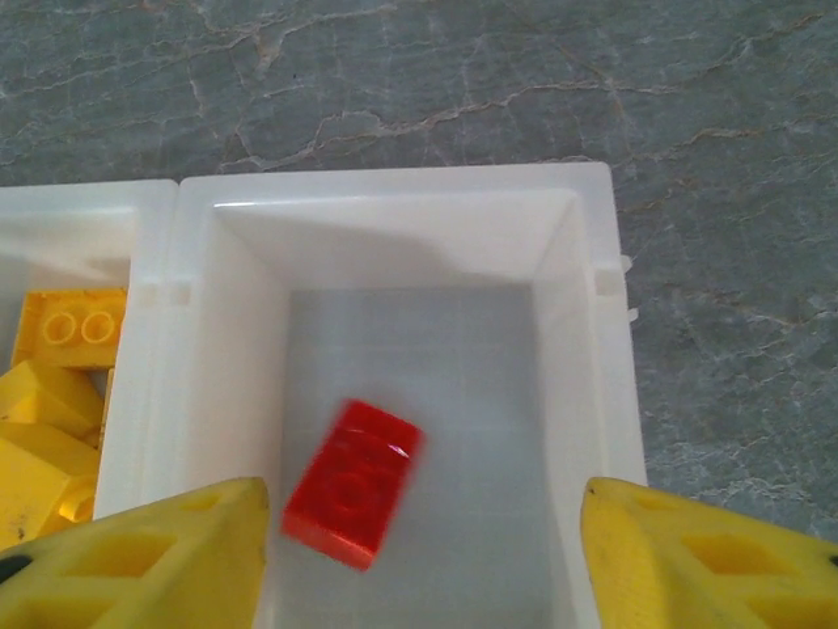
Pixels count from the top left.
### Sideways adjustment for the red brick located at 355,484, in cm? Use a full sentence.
I need to move sideways to line up with the red brick located at 355,484, and the move is 2.2 centimetres to the left.

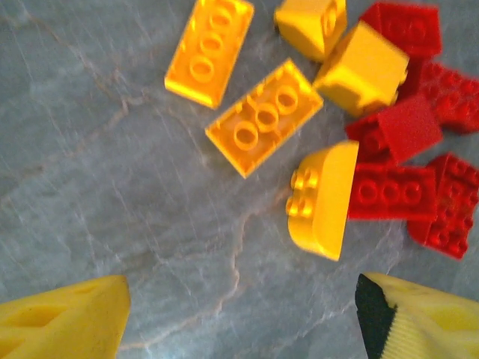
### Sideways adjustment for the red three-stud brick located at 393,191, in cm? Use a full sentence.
I need to move sideways to line up with the red three-stud brick located at 393,191, and the move is 9.4 centimetres to the right.

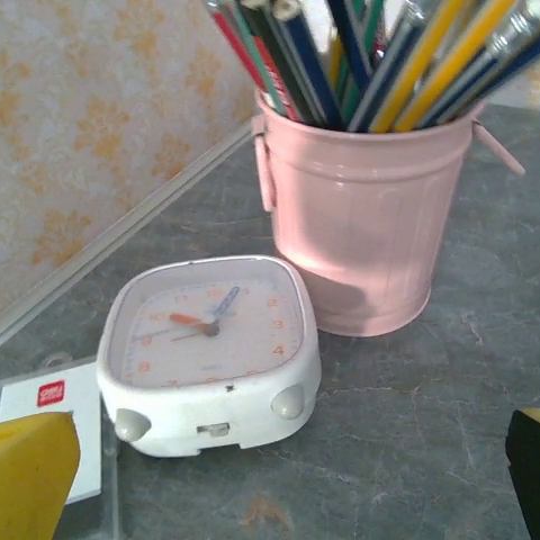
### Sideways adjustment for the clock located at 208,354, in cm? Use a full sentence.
I need to move sideways to line up with the clock located at 208,354, and the move is 3.2 centimetres to the left.

